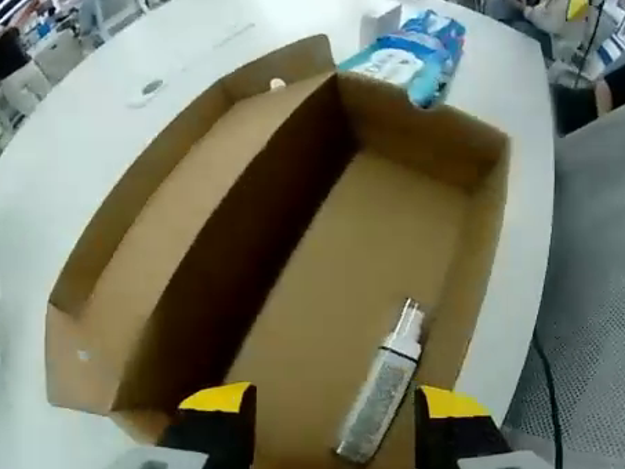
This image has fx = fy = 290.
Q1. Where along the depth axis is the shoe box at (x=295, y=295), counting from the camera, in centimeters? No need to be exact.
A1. 22 cm

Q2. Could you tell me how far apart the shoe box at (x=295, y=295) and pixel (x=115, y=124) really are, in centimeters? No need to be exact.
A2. 40 cm

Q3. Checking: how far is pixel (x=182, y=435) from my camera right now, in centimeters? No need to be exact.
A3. 6 cm

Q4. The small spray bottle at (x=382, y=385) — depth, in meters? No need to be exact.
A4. 0.16 m

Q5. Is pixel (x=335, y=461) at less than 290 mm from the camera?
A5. yes

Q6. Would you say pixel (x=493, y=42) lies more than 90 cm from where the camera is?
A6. no

